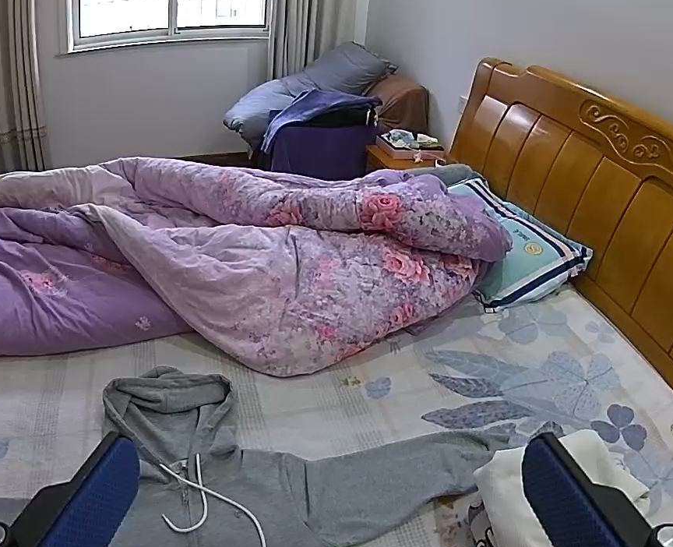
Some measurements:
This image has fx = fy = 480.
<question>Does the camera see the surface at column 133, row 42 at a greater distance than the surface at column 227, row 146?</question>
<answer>No.</answer>
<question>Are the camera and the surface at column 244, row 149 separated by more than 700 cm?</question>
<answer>No.</answer>
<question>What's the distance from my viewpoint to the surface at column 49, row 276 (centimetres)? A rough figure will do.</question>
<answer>It's 105 cm away.</answer>
